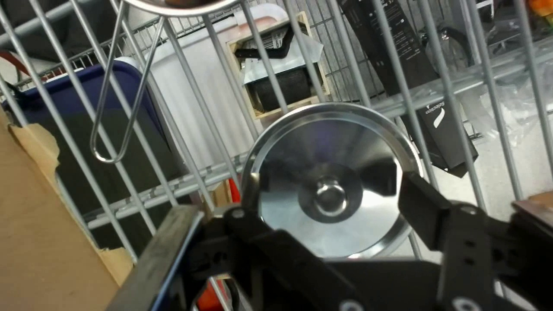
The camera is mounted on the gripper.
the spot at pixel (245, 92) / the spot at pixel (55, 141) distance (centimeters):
37.4
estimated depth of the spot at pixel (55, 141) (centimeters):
18.8
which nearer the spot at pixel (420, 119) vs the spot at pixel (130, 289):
spot at pixel (130, 289)
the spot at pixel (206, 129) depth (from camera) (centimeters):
61.8
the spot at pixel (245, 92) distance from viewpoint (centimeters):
54.0
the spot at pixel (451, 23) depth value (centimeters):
64.0
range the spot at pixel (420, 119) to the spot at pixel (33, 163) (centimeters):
64.1
